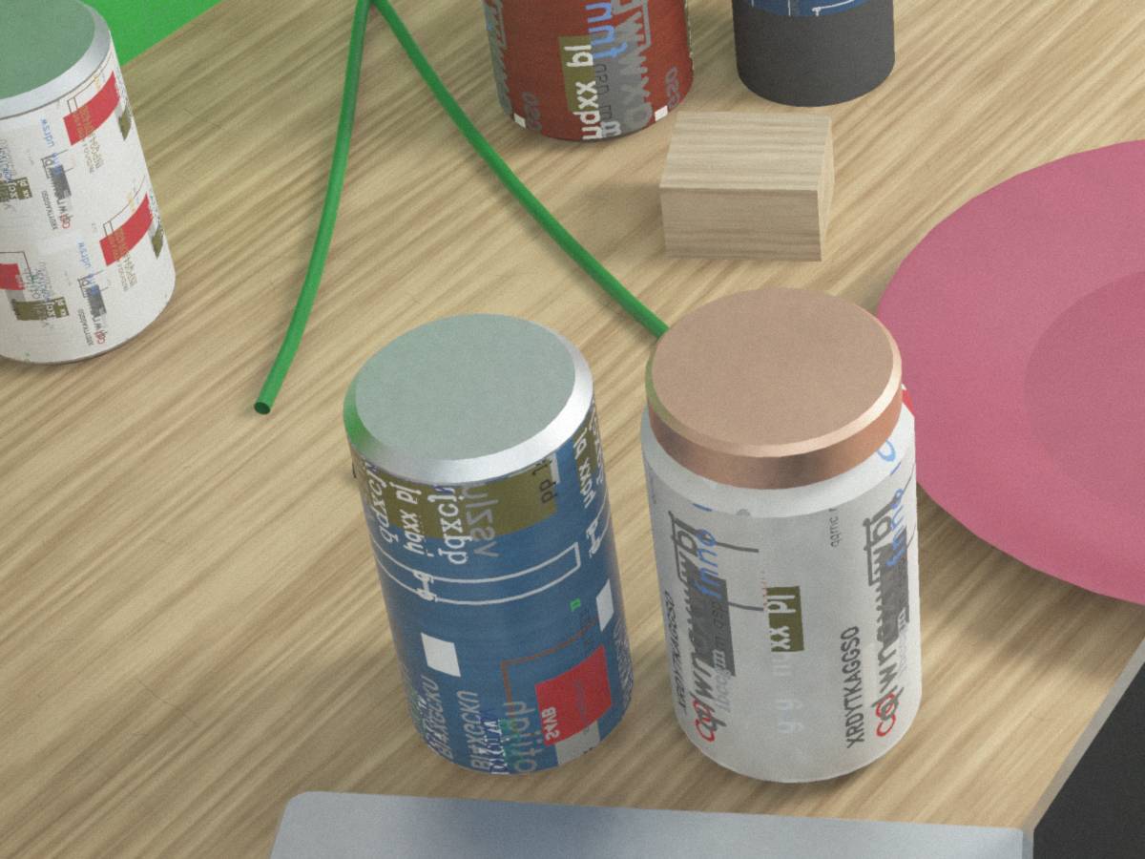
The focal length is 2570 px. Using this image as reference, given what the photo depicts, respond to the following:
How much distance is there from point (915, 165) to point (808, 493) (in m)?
0.308

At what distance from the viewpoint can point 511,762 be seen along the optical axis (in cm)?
72.0

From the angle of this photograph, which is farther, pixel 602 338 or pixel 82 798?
pixel 602 338

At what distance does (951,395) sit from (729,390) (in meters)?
0.181

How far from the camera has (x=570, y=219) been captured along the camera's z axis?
920 mm

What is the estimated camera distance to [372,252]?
919mm

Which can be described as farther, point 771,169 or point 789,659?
point 771,169

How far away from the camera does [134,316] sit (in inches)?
34.89

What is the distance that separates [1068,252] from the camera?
86.1cm

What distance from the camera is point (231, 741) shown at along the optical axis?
751 millimetres

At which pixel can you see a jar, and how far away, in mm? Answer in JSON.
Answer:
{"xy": [785, 532], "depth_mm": 644}

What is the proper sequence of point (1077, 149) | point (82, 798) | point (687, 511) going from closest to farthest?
point (687, 511) → point (82, 798) → point (1077, 149)

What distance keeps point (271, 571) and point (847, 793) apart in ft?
0.660

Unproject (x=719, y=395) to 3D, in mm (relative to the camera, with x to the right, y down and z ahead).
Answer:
(37, -9, 647)

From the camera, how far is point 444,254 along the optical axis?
35.95 inches

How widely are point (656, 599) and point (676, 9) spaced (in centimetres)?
25.7

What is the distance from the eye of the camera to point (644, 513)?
80.4cm

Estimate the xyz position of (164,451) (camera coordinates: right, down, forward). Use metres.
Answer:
(-0.135, 0.007, 0.850)
